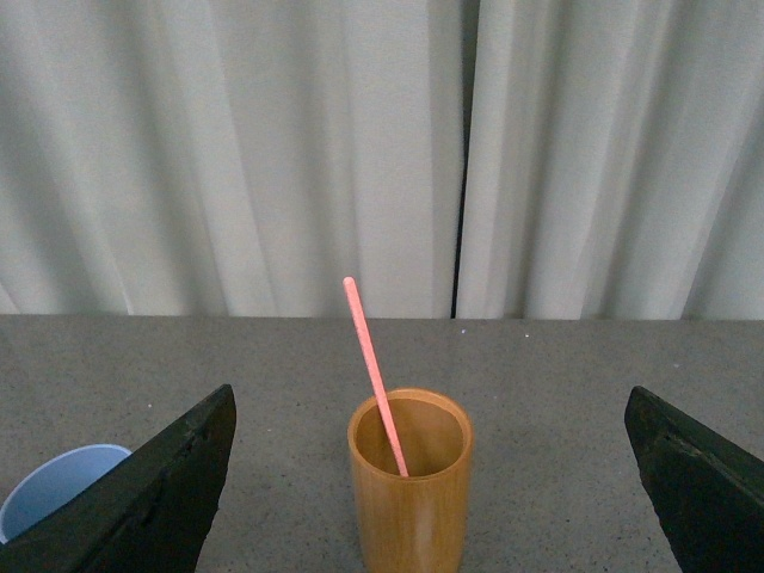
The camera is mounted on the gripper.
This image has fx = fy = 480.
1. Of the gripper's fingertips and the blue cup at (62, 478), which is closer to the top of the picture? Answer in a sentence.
The gripper's fingertips are nearer the top of the picture than the blue cup at (62, 478).
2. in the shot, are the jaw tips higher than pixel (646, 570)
Yes.
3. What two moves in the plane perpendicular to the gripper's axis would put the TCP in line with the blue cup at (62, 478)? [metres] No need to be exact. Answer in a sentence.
The alignment correction needed for the blue cup at (62, 478) in the tool frame is 0.23m to the left and 0.20m down.
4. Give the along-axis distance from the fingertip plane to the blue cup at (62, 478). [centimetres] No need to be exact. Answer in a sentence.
In the gripper's forward direction, the gap from the tips to the blue cup at (62, 478) measures 14cm.
